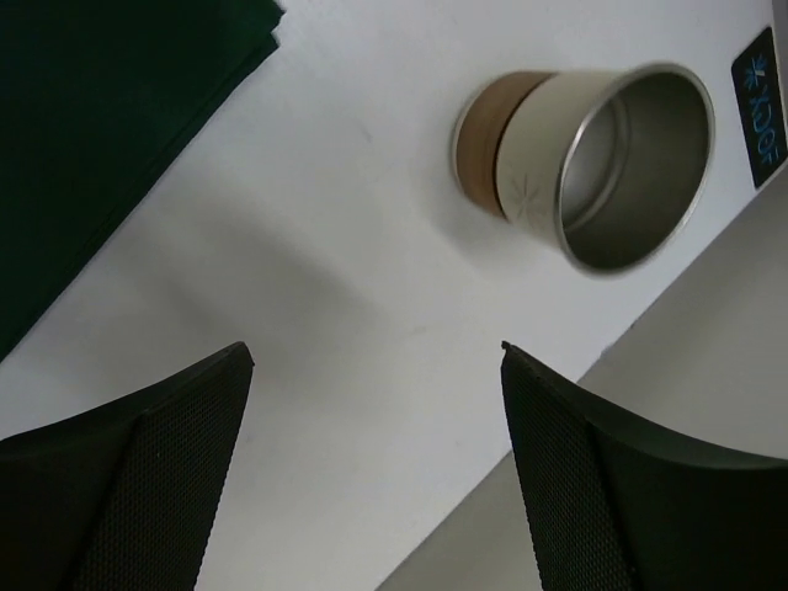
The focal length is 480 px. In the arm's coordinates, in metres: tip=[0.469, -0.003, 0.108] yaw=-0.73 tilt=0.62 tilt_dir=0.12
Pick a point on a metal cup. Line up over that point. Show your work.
Metal cup: pixel (542, 160)
Where the gripper would land: (298, 263)
Offset right in the image ≈ 0.072 m
Offset up in the image ≈ 0.053 m
Image right, in the arm's axes = (cos(yaw), sin(yaw)) = (cos(-0.73), sin(-0.73)) = (0.745, -0.667)
Image up, in the arm's axes = (-sin(yaw), cos(yaw)) = (0.667, 0.745)
Move = offset right × image right + offset up × image up = 0.072 × (0.745, -0.667) + 0.053 × (0.667, 0.745) = (0.089, -0.009) m
Target = tip + move = (0.469, -0.003) + (0.089, -0.009) = (0.558, -0.012) m
Distance to move = √(0.089² + (-0.009)²) = 0.089 m
Lined up before moving (within 0.02 m)? 0.089 ≥ 0.02, so no
